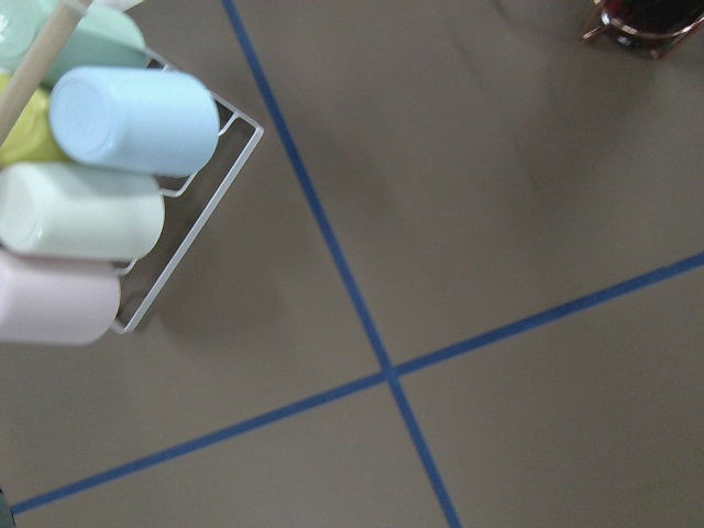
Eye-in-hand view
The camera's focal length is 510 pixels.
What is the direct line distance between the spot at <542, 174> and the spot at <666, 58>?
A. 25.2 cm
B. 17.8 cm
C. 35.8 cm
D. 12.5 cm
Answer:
D
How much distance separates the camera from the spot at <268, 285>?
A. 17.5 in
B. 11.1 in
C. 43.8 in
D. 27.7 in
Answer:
A
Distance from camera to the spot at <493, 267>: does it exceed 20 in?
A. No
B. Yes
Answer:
A
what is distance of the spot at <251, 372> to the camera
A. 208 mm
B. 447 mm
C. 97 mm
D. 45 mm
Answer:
B
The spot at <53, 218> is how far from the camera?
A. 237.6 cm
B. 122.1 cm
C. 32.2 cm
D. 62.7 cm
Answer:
C
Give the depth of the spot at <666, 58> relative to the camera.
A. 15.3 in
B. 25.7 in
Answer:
A
